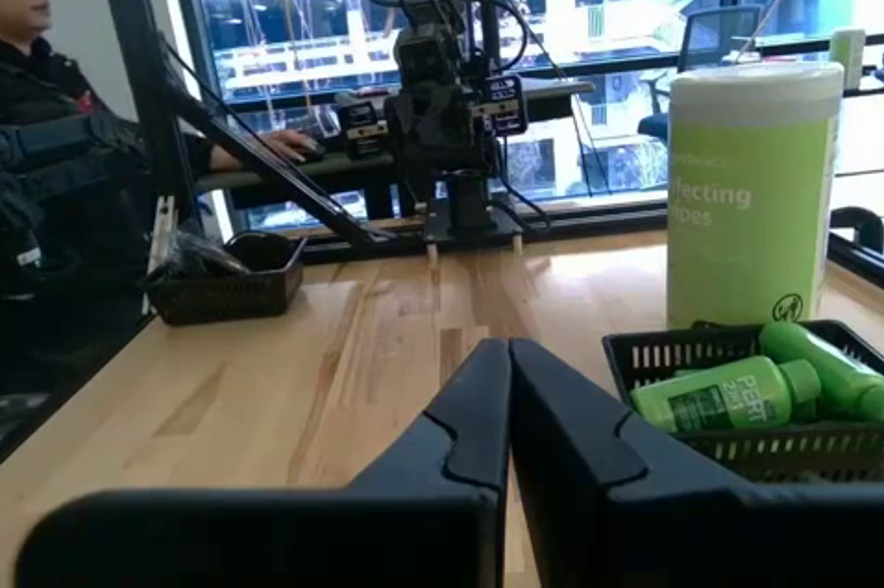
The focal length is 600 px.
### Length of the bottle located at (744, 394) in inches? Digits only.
3.8

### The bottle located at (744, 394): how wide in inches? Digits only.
1.3

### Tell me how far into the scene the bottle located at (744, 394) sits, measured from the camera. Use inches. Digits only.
12.4

